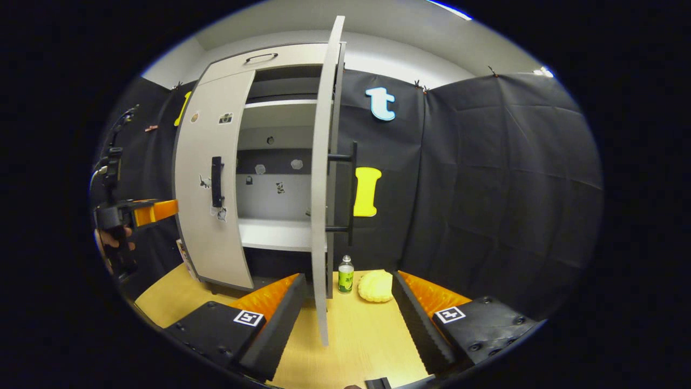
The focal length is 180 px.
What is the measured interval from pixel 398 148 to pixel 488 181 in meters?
0.592

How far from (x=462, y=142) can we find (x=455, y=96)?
37.3cm

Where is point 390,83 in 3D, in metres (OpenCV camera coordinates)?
(0.298, -0.904, 0.923)

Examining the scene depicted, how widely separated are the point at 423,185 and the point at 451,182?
0.207 meters

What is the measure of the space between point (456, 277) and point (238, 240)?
1.103m

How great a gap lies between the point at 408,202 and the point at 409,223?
0.567ft

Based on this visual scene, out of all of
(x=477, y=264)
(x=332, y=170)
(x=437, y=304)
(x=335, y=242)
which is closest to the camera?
(x=437, y=304)

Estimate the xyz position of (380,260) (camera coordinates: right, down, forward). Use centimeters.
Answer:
(24.4, 50.4, 115.9)

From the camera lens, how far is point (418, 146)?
1.051 m

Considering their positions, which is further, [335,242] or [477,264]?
[335,242]

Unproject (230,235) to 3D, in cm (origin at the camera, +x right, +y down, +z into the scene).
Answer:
(-33.9, 12.2, 41.3)

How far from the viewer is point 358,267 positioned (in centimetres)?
112.8

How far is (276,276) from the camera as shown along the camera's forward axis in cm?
56.3

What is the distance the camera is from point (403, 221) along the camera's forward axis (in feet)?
3.701

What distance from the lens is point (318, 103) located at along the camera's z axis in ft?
0.519

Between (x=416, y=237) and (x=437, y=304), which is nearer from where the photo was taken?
(x=437, y=304)

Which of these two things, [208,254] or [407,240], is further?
[407,240]

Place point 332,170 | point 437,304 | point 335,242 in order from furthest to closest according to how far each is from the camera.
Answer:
point 335,242
point 332,170
point 437,304

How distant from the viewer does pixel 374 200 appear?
1052mm

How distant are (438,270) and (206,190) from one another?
1.250m

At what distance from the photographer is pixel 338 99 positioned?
382 millimetres

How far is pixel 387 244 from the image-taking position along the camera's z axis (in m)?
1.140

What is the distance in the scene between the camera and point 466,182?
2.588ft
